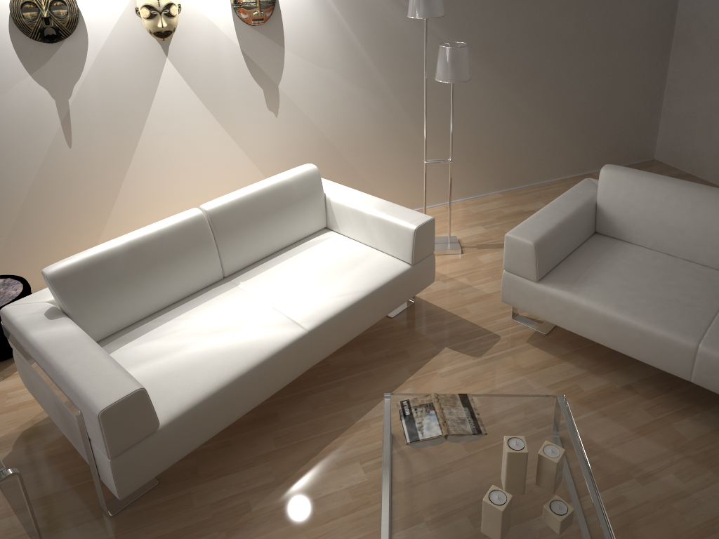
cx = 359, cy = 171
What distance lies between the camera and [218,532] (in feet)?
7.11

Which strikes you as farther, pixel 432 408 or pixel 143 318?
pixel 143 318

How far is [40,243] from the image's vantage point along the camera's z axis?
355 cm

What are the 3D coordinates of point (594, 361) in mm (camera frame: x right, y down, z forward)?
(1113, 900, 2913)

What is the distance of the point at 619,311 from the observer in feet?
8.66

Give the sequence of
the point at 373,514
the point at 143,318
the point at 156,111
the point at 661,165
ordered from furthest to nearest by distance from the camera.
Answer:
the point at 661,165
the point at 156,111
the point at 143,318
the point at 373,514

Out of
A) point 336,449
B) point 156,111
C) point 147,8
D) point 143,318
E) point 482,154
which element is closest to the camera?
point 336,449

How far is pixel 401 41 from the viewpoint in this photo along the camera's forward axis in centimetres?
396

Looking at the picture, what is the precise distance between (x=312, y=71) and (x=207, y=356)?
76.9 inches

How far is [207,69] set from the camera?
3567 mm

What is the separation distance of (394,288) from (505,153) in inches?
78.6

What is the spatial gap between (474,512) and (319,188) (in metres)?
1.83

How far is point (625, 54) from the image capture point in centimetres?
470

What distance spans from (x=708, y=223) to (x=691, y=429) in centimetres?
93

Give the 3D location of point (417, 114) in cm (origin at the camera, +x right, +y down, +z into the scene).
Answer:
(40, -39, 420)

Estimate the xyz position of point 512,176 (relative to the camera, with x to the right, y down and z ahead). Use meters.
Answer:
(1.17, 0.04, 4.70)

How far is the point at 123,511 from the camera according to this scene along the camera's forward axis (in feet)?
7.41

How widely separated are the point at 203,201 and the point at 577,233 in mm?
2201

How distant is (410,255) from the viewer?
3037mm

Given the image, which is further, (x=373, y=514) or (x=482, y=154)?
(x=482, y=154)

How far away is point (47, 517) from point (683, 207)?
2.99m

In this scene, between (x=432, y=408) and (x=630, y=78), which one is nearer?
(x=432, y=408)

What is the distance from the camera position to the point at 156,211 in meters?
3.75
